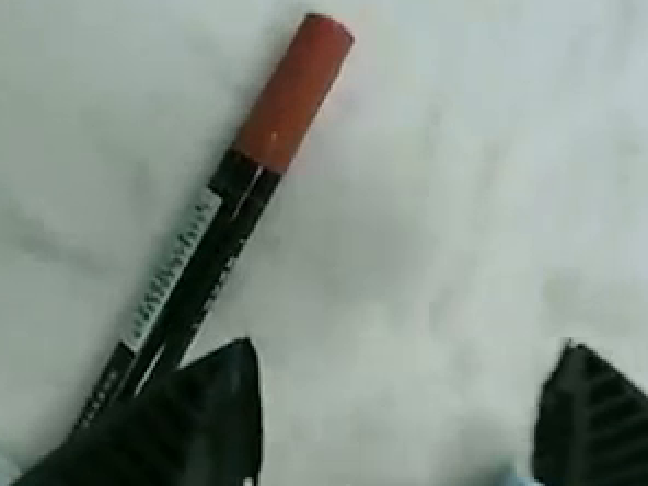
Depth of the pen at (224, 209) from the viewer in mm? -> Around 157 mm.
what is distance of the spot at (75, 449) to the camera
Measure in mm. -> Around 112 mm.
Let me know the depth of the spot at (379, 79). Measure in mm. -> Around 164 mm.
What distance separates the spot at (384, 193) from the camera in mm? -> Around 164 mm.
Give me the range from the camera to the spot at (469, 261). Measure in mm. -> Around 162 mm.
